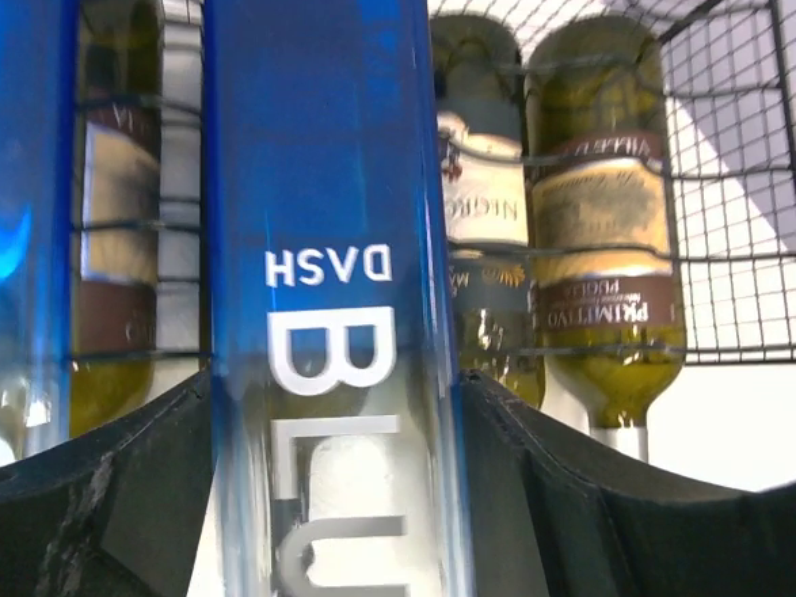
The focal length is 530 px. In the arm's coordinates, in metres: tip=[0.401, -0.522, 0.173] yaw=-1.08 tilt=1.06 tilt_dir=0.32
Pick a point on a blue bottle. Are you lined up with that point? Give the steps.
Blue bottle: at (342, 487)
Spot straight below the gripper: (343, 381)
Offset right in the image ≈ -0.008 m
Offset up in the image ≈ -0.024 m
Image right, in the arm's axes = (cos(yaw), sin(yaw)) = (cos(-1.08), sin(-1.08)) = (0.471, -0.882)
Image up, in the arm's axes = (-sin(yaw), cos(yaw)) = (0.882, 0.471)
Move = offset right * image right + offset up * image up = -0.008 * (0.471, -0.882) + (-0.024) * (0.882, 0.471) = (-0.025, -0.004) m
Goal = tip + move = (0.401, -0.522) + (-0.025, -0.004) = (0.376, -0.526) m
Length of the move = sqrt((-0.025)^2 + (-0.004)^2) = 0.025 m
Lined up (within 0.02 m)? 0.025 >= 0.02, so no
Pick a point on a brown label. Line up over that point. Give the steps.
Brown label: at (608, 300)
Spot straight below the gripper: (343, 381)
Offset right in the image ≈ 0.154 m
Offset up in the image ≈ 0.042 m
Image right, in the arm's axes = (cos(yaw), sin(yaw)) = (cos(-1.08), sin(-1.08)) = (0.471, -0.882)
Image up, in the arm's axes = (-sin(yaw), cos(yaw)) = (0.882, 0.471)
Move = offset right * image right + offset up * image up = 0.154 * (0.471, -0.882) + 0.042 * (0.882, 0.471) = (0.110, -0.116) m
Goal = tip + move = (0.401, -0.522) + (0.110, -0.116) = (0.511, -0.638) m
Length of the move = sqrt(0.110^2 + (-0.116)^2) = 0.160 m
Lined up before moving (within 0.02 m)? 0.160 >= 0.02, so no
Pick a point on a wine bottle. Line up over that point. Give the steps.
Wine bottle: at (478, 80)
Spot straight below the gripper: (343, 381)
Offset right in the image ≈ 0.079 m
Offset up in the image ≈ 0.142 m
Image right, in the arm's axes = (cos(yaw), sin(yaw)) = (cos(-1.08), sin(-1.08)) = (0.471, -0.882)
Image up, in the arm's axes = (-sin(yaw), cos(yaw)) = (0.882, 0.471)
Move = offset right * image right + offset up * image up = 0.079 * (0.471, -0.882) + 0.142 * (0.882, 0.471) = (0.162, -0.003) m
Goal = tip + move = (0.401, -0.522) + (0.162, -0.003) = (0.563, -0.525) m
Length of the move = sqrt(0.162^2 + (-0.003)^2) = 0.162 m
Lined up before moving (within 0.02 m)? 0.162 >= 0.02, so no
